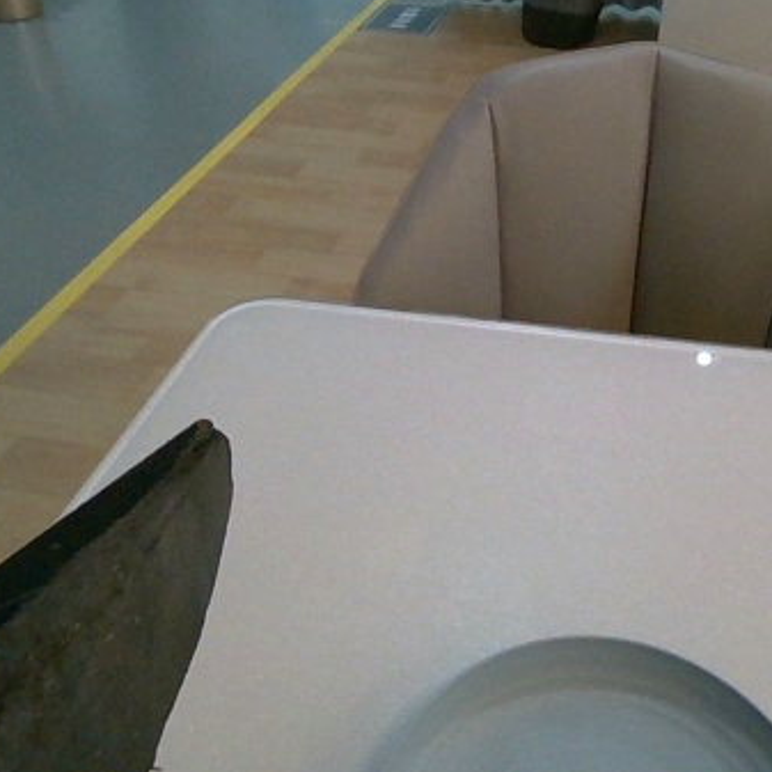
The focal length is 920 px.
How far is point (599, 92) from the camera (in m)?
0.828
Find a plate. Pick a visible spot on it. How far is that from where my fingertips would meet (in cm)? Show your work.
Where the fingertips would meet: pixel (599, 462), depth ~ 10.2 cm
Plate: pixel (521, 729), depth ~ 44.0 cm
Ahead = object depth - fingertip depth = 44.0 - 10.2 = 33.8 cm
Right of the fingertips ~ -0.8 cm
Down from the fingertips ~ 20.1 cm
Straight-line distance = sqrt(ahead**2 + right**2 + down**2) = sqrt(33.8**2 + (-0.8)**2 + 20.1**2) = 39.3 cm
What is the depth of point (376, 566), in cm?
53.5
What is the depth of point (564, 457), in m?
0.625
